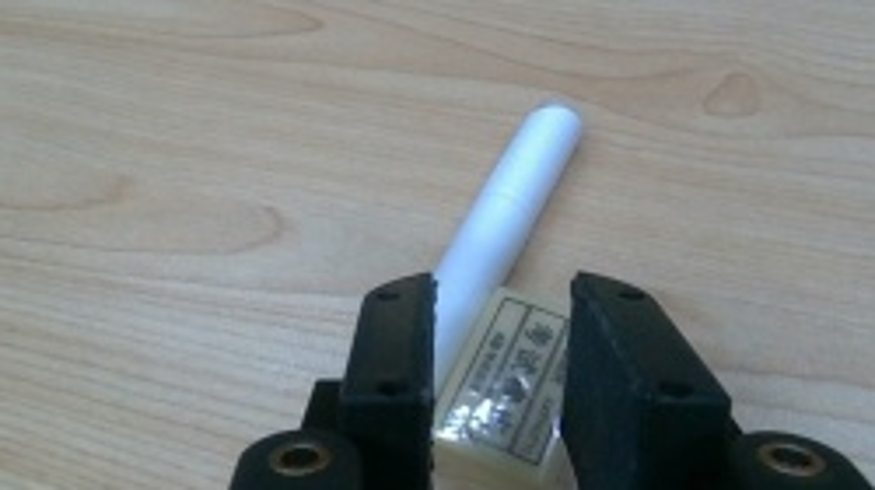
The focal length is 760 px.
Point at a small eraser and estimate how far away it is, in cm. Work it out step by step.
Location: (495, 418)
Edges: (496, 482), (506, 290)
Size in pixels = √((506 − 496)² + (482 − 290)²) = 192 px
Physical size ≈ 3.4 cm
Distance = focal length × physical size / size in pixels = 760 × 3.4 / 192 = 13.5 cm
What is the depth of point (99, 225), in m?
0.17
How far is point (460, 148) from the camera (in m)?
0.17
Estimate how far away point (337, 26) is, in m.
0.20
